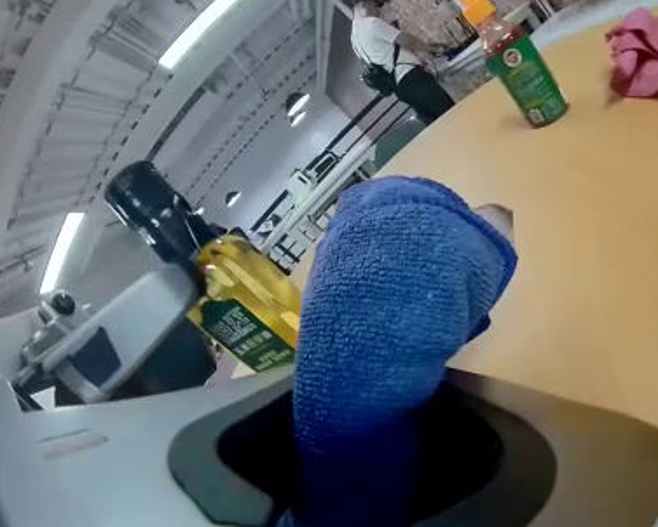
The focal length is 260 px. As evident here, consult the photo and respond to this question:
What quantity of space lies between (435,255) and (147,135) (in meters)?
3.991

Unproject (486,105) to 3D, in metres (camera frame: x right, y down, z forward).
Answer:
(0.292, -0.298, 0.391)

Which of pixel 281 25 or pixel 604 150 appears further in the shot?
pixel 281 25

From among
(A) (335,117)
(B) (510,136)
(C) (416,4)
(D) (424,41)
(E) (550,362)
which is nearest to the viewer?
(E) (550,362)

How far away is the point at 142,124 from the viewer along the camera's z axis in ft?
9.057

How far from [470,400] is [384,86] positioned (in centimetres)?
212.8

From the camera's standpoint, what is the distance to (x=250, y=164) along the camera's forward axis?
475.9 cm

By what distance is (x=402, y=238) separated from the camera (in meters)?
0.070

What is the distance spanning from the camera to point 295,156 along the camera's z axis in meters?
4.755

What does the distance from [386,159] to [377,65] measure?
1228mm

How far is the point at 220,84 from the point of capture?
135.42 inches

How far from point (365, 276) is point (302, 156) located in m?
5.128

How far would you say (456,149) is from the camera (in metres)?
0.376

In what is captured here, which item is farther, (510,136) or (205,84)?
(205,84)

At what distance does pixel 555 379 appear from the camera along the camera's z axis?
0.095m

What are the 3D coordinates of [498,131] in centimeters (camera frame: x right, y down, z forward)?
(23.1, -18.1, 29.1)

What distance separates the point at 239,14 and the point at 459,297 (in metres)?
3.738

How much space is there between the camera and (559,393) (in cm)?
9.0

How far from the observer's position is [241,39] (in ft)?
8.161

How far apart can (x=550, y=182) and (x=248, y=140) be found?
17.286 ft

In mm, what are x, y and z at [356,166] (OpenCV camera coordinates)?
(172, -628, 1633)

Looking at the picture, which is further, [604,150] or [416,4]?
[416,4]

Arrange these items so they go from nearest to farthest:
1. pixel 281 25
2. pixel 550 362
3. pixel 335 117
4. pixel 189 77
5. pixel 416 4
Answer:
pixel 550 362 < pixel 416 4 < pixel 189 77 < pixel 281 25 < pixel 335 117
